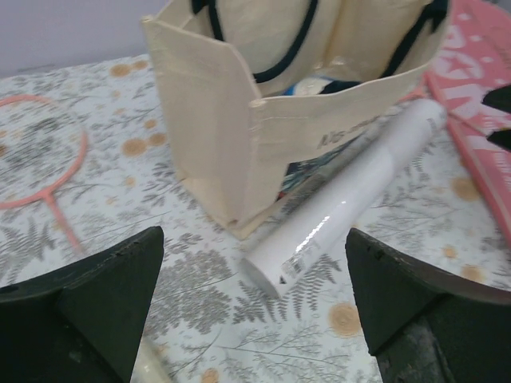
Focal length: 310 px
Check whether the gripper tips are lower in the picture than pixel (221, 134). Yes.
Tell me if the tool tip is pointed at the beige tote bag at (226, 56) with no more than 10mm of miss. No.
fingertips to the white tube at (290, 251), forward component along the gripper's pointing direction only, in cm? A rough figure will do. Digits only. 10
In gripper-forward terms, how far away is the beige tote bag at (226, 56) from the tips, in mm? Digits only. 163
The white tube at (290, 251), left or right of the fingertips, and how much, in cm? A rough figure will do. right by 4
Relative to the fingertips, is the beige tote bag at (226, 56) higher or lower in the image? Higher.
